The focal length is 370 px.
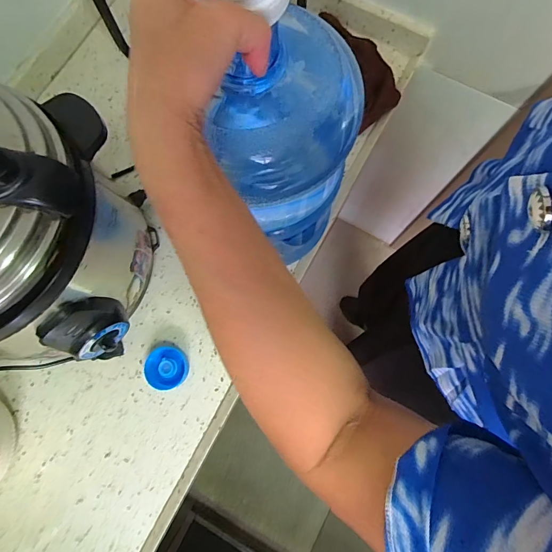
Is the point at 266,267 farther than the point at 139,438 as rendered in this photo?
No

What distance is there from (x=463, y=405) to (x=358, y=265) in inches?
41.60

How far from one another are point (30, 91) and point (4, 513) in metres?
0.637

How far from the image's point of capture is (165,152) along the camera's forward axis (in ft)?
0.660

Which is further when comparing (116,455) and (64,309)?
(116,455)

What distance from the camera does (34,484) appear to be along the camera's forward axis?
1.636 ft

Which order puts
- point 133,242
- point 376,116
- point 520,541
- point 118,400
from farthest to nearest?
1. point 376,116
2. point 118,400
3. point 133,242
4. point 520,541

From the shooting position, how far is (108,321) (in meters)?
0.426

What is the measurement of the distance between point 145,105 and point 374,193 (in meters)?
1.155

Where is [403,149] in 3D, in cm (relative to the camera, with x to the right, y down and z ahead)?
(35.3, -35.2, 102.6)

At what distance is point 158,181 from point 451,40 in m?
0.613

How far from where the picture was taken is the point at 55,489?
1.624 ft

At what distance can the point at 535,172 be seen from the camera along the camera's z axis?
18.5cm

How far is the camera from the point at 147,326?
1.782ft

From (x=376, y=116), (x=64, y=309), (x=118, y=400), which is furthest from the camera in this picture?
(x=376, y=116)

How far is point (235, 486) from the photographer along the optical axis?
49.10 inches

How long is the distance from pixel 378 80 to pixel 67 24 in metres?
0.530

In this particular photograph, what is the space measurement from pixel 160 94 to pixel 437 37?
0.589 metres

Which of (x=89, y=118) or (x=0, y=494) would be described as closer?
(x=89, y=118)

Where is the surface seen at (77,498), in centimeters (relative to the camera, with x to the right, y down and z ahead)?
(-26.6, 29.9, 49.4)

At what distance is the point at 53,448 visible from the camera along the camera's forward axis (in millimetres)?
512

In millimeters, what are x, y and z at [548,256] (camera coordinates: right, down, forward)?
(125, -9, 169)

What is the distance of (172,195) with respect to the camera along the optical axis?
0.680ft
